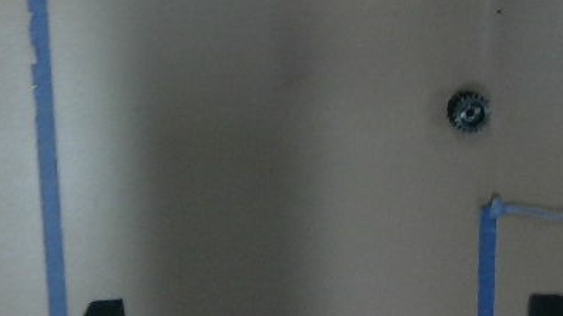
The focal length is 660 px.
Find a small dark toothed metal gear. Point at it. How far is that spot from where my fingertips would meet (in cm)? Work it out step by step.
Where the fingertips would meet: at (322, 310), depth ≈ 16.0 cm
Small dark toothed metal gear: at (468, 107), depth ≈ 36.0 cm
Ahead = object depth − fingertip depth = 36.0 − 16.0 = 20.0 cm
Right of the fingertips ≈ 9.5 cm
Down from the fingertips ≈ -3.9 cm
Distance = √(ahead² + right² + down²) = √(20.0² + 9.5² + (-3.9)²) = 22.5 cm
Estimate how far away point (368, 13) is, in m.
0.354
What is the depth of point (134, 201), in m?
0.359
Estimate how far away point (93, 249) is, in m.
0.361
